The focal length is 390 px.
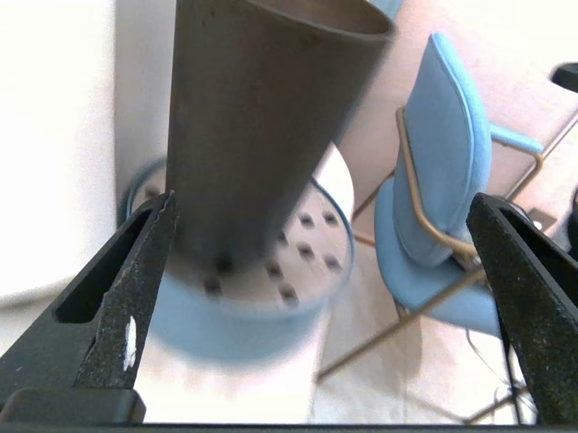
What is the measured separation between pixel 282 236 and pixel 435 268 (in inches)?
27.17

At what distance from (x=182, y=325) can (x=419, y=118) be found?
80.9cm

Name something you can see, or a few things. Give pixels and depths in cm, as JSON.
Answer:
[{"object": "cup", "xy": [261, 121], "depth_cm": 13.6}]

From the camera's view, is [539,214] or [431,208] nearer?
[431,208]

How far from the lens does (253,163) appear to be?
0.15m

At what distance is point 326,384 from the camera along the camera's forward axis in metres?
1.08

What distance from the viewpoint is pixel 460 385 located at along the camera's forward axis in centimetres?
121.6

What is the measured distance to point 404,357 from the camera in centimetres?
122.6

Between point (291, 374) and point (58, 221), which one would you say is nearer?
point (58, 221)

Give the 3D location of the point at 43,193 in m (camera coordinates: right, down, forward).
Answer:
(-0.098, -0.009, 0.156)

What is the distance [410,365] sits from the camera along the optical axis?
1.21 metres

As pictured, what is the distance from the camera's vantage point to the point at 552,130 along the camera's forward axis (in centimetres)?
114.2

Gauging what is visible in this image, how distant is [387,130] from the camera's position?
1230 millimetres

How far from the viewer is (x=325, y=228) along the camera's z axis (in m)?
0.23

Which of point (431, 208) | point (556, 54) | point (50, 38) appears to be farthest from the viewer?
point (556, 54)

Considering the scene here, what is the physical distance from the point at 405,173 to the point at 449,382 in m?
0.75

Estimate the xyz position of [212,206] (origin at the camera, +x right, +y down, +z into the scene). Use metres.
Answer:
(-0.032, -0.004, 0.167)

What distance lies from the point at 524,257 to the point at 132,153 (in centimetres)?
16.1
